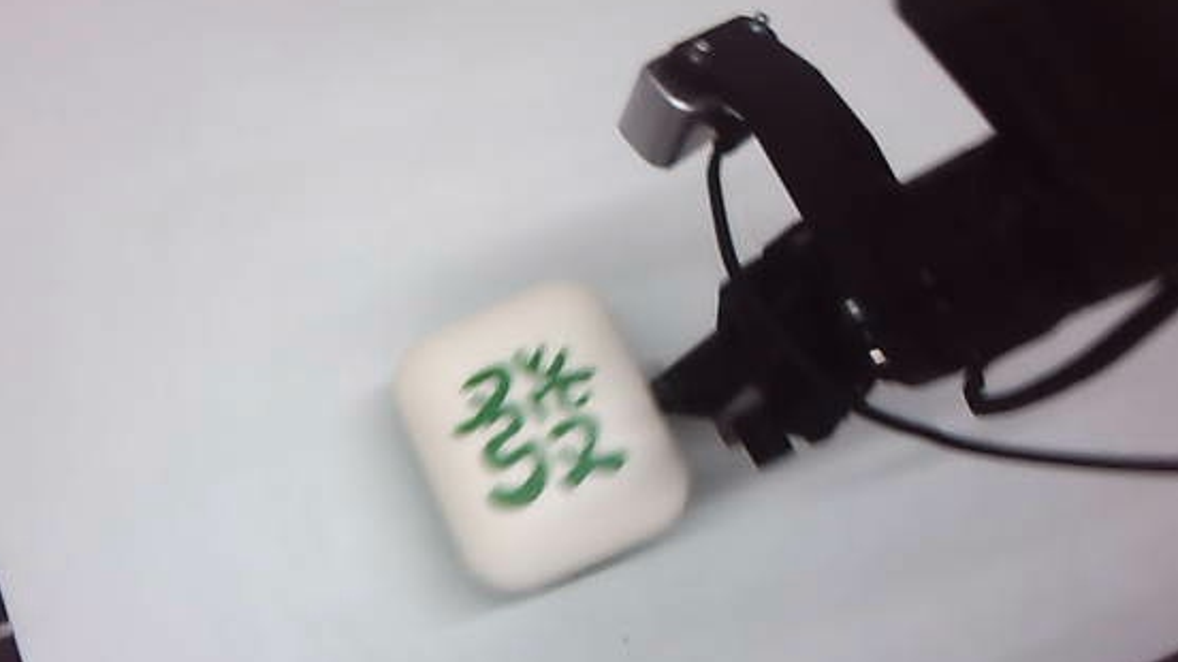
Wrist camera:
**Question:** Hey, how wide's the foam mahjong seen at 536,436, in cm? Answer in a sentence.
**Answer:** To fit around the foam mahjong seen at 536,436, the fingers should spread 8.7 centimeters.

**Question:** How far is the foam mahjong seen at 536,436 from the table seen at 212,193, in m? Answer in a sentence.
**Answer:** distance from the foam mahjong seen at 536,436 to the table seen at 212,193 is roughly 0.189 meters

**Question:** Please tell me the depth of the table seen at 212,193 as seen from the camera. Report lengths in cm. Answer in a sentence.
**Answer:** Measured from the camera, the table seen at 212,193 is 41.2 centimeters away.

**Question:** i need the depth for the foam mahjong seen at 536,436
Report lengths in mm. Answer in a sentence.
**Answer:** Seen from the camera, the foam mahjong seen at 536,436 lies at a depth of 334 millimeters.

